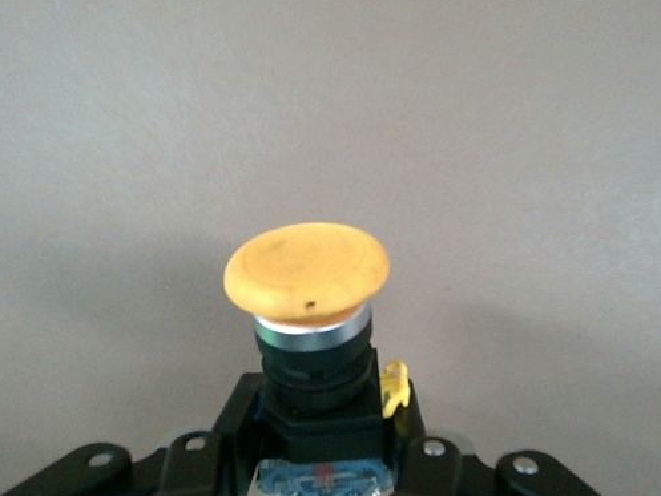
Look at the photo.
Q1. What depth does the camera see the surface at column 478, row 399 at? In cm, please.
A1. 23.6

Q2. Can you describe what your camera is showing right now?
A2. I see a round yellow mushroom-shaped cap on a silver collar and black base, standing among black parts with metal fasteners. A small yellow piece sticks out beside the base, and a translucent blue part is in front of it. Behind everything is a plain greyish surface.

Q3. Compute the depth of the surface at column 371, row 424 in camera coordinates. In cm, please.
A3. 12.3

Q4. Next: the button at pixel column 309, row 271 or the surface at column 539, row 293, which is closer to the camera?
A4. button at pixel column 309, row 271

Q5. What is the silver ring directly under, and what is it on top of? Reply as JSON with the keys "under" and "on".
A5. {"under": "round yellow cap", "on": "black cylindrical base"}

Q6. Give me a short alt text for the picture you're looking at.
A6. Yellow mushroom-shaped button against plain grey background

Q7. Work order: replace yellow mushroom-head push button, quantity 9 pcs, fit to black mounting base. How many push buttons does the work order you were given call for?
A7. 9 pcs

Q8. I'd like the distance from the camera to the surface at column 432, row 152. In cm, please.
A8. 24.2

